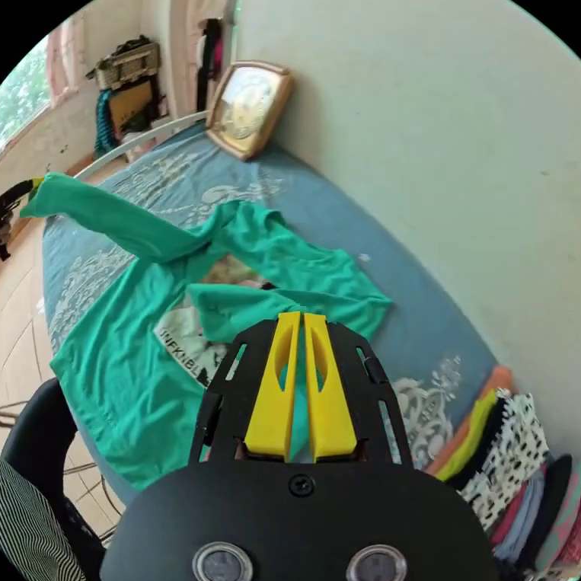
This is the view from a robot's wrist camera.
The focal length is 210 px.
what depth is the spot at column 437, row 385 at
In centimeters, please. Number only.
61.4
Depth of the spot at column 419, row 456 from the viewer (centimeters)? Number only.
49.0
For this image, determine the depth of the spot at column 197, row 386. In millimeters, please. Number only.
555
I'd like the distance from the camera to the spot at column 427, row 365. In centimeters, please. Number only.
64.5
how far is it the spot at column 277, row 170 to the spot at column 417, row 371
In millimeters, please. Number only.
1107
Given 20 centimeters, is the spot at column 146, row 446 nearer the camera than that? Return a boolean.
false
